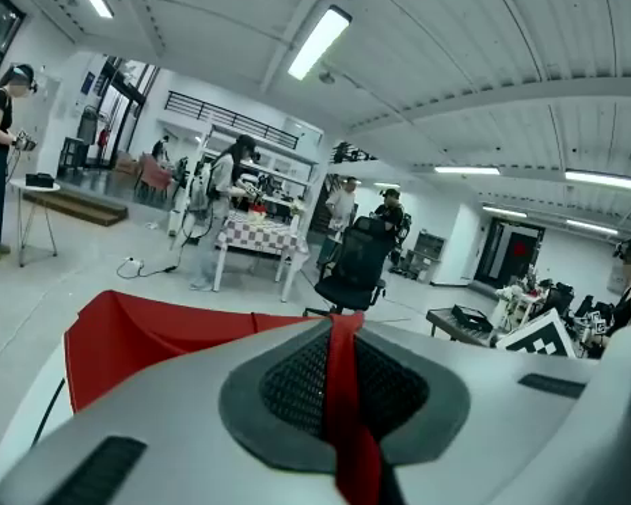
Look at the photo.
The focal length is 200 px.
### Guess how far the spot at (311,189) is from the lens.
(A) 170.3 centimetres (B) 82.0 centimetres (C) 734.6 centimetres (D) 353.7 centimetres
D

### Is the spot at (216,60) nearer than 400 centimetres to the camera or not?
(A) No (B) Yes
B

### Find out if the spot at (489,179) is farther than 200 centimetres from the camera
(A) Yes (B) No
A

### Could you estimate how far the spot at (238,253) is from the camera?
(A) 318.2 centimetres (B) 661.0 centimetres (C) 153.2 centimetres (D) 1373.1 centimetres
A

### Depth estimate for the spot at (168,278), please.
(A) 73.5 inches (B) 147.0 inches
A

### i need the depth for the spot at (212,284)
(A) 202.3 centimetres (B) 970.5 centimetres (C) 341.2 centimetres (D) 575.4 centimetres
A

